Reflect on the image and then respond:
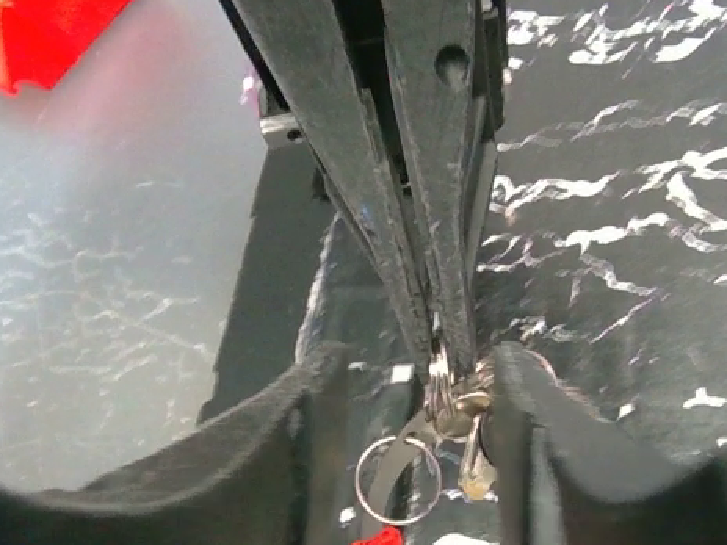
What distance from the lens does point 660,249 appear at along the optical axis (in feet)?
1.095

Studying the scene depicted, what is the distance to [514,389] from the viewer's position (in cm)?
10.8

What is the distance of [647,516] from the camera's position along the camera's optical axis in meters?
0.042

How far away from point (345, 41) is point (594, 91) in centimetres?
29.6

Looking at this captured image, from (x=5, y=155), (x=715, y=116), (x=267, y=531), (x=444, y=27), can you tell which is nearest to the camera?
(x=267, y=531)

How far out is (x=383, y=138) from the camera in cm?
16.6

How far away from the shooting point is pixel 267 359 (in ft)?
1.270

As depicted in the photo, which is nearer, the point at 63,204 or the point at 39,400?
the point at 39,400

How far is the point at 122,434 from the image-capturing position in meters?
0.399

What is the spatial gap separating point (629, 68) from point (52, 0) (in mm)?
468

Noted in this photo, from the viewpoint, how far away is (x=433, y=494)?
31.1 centimetres

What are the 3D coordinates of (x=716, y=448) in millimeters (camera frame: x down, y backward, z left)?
(77, -277, -154)

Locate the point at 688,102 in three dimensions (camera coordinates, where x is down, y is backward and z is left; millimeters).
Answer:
(-99, -374, -190)

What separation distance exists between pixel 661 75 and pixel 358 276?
22.0 centimetres

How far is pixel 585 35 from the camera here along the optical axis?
0.431 metres

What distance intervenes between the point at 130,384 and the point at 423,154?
30.9 centimetres
